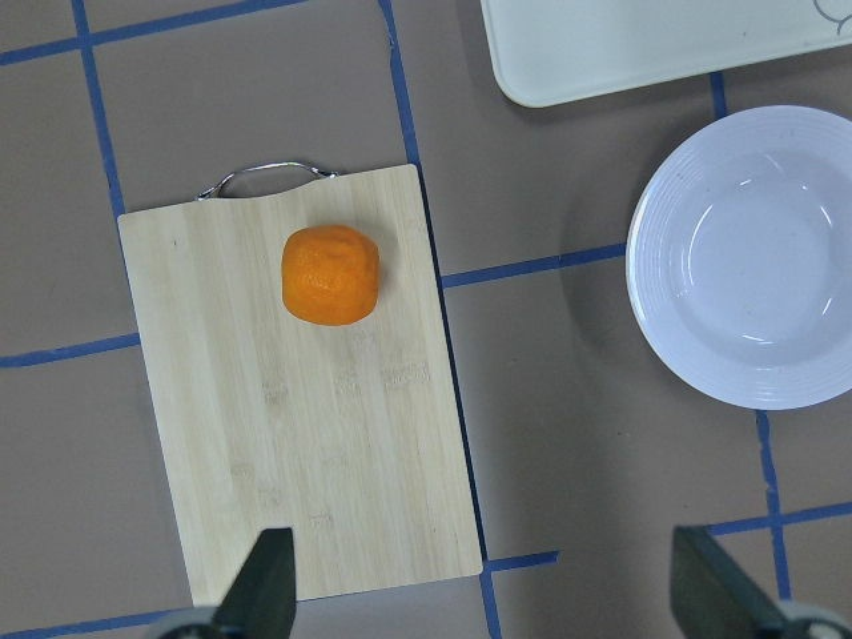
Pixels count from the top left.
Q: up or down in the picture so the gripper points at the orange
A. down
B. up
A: B
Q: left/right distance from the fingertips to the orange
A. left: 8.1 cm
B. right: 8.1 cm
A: A
